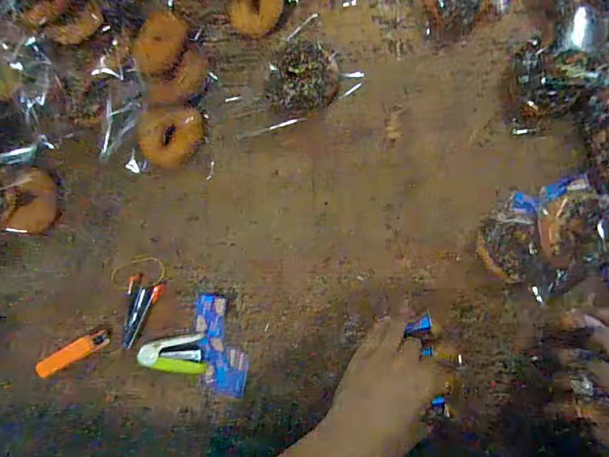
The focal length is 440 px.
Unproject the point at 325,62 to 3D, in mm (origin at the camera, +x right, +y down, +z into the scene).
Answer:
(27, -210, 555)

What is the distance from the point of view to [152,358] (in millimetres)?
582

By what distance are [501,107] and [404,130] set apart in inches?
4.61

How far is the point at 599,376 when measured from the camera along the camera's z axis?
1.354 ft

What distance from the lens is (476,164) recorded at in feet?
1.762

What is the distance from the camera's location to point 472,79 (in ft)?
1.746

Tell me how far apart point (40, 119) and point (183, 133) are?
0.179 meters

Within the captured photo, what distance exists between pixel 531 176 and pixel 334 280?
0.891 ft

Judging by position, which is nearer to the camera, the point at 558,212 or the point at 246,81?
the point at 558,212

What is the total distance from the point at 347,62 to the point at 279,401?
439mm

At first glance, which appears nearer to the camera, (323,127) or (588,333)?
(588,333)

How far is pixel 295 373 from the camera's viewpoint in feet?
1.843

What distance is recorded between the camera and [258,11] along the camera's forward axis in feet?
1.811

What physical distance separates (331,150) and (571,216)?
0.285 metres

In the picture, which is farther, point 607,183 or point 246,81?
point 246,81

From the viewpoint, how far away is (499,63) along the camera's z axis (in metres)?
0.522

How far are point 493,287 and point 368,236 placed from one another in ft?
0.528

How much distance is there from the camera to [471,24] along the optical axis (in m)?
0.526

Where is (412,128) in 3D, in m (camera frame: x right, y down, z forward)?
(0.137, -0.126, 0.552)

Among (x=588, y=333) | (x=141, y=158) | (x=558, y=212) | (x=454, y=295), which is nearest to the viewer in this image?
(x=588, y=333)

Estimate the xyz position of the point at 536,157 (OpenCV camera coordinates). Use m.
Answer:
(0.279, -0.085, 0.519)

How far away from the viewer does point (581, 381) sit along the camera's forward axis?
1.390 feet

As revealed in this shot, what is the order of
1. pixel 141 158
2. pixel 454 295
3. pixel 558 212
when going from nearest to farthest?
1. pixel 558 212
2. pixel 454 295
3. pixel 141 158
